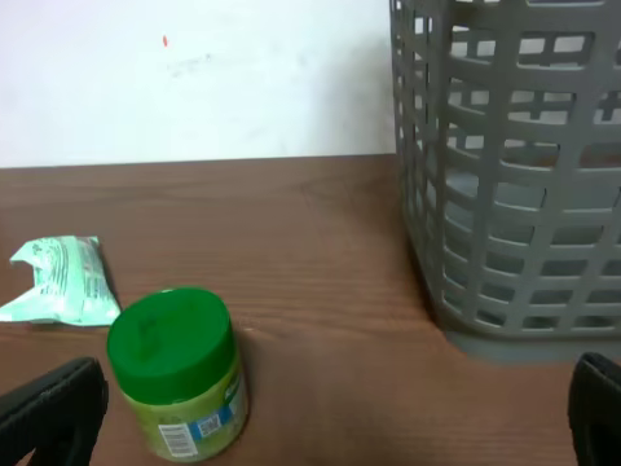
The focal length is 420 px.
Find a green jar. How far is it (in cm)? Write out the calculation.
Location: (170, 347)
Edge pixels: (124, 394), (238, 356)
Size in the image = √((238 - 124)² + (394 - 356)²) = 120 px
Physical size ≈ 6.1 cm
Distance = focal length · physical size / size in the image = 420 · 6.1 / 120 = 21.4 cm
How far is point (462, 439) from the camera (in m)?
0.26
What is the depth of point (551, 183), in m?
0.20
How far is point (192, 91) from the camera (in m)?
0.58
